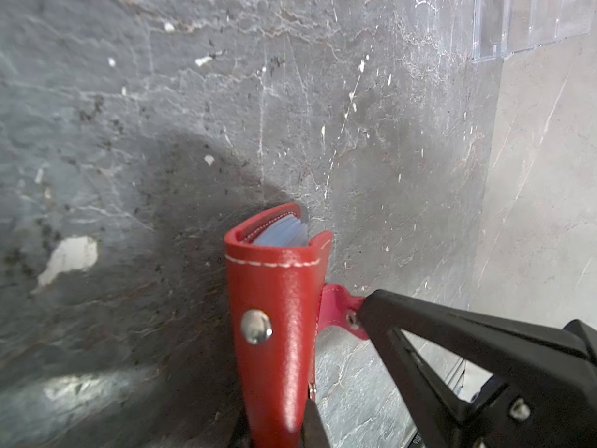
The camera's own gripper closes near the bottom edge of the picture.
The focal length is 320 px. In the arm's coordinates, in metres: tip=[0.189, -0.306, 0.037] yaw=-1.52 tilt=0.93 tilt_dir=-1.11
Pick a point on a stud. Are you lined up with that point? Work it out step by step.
Stud: pixel (257, 326)
Going straight down, the gripper lands at: (213, 393)
Offset right in the picture ≈ -0.020 m (as if seen from straight overhead; perspective puts the point's pixel right of the landing spot)
Offset up in the picture ≈ 0.038 m
Picture right, in the arm's axes = (cos(yaw), sin(yaw)) = (cos(-1.52), sin(-1.52)) = (0.051, -0.999)
Picture up, in the arm's axes = (-sin(yaw), cos(yaw)) = (0.999, 0.051)
Move = offset right × picture right + offset up × picture up = -0.020 × (0.051, -0.999) + 0.038 × (0.999, 0.051) = (0.037, 0.022) m
Goal = tip + move = (0.189, -0.306) + (0.037, 0.022) = (0.226, -0.284) m
Distance to move = √(0.037² + 0.022²) = 0.043 m
Lined up (within 0.02 m)? 0.043 ≥ 0.02, so no
